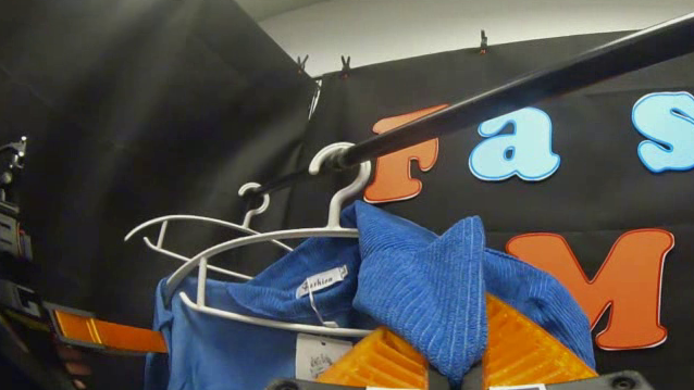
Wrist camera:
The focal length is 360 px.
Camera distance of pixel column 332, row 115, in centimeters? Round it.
Depth: 126 cm.
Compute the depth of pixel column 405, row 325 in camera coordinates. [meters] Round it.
About 0.11 m from the camera.
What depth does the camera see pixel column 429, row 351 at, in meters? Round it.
Pixel column 429, row 351 sits about 0.10 m away.
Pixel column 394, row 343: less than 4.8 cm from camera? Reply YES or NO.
NO
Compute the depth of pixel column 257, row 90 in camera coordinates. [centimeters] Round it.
It's 123 cm away.
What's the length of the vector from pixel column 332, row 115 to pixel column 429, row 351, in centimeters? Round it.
They're about 123 cm apart.
